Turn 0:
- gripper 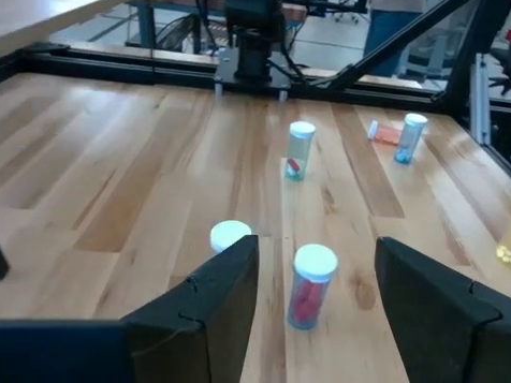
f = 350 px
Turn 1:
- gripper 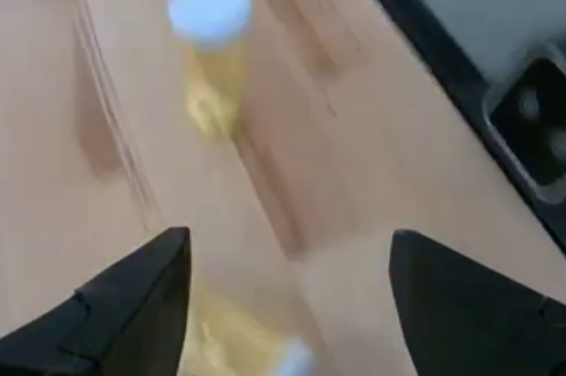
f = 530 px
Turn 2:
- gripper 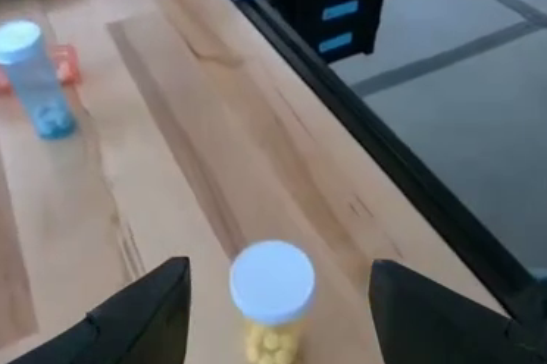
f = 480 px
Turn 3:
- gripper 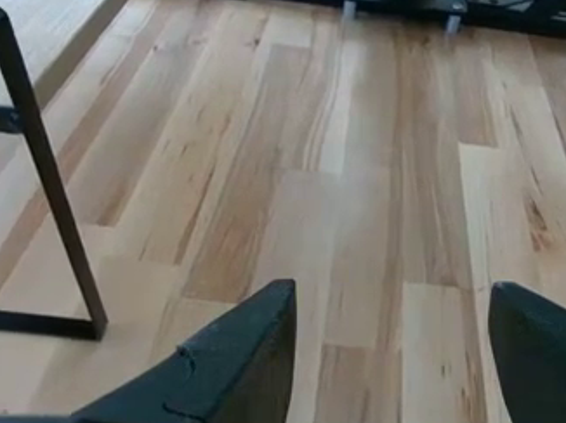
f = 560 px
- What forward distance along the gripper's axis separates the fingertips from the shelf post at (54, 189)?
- 4.3 in
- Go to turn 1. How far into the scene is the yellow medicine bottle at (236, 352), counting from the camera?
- 6.8 in
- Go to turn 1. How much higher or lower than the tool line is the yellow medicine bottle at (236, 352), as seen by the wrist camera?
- 2.4 in down
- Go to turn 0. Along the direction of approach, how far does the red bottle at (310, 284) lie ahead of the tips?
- 3.4 in
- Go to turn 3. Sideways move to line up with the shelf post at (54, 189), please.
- 5.0 in to the left
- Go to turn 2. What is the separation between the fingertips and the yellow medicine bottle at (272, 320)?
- 1.5 in
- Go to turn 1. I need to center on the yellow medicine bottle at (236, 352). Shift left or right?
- Left
